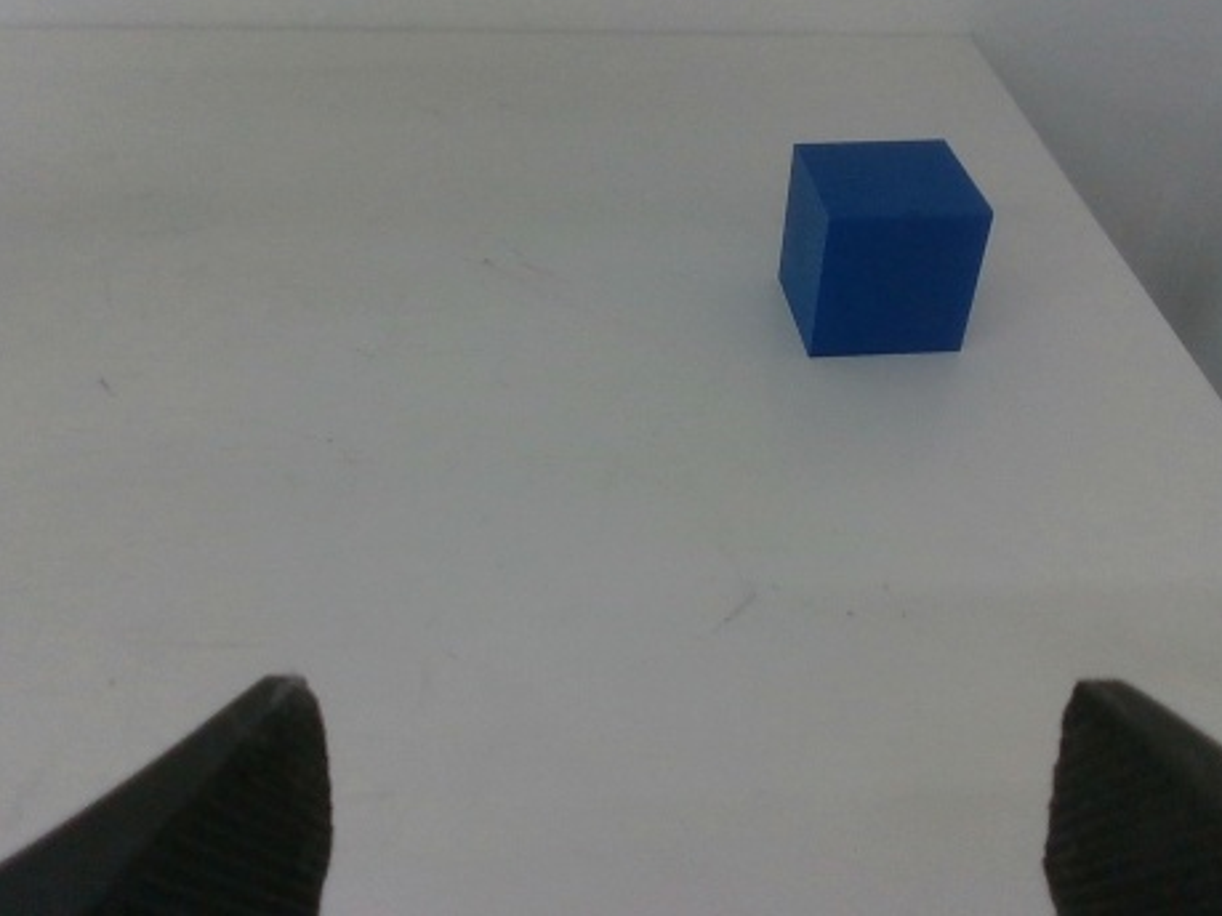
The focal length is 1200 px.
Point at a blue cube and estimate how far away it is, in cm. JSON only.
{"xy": [887, 246], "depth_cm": 35.9}
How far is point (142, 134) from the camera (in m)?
0.504
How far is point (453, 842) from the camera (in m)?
0.248
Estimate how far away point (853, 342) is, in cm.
38.4
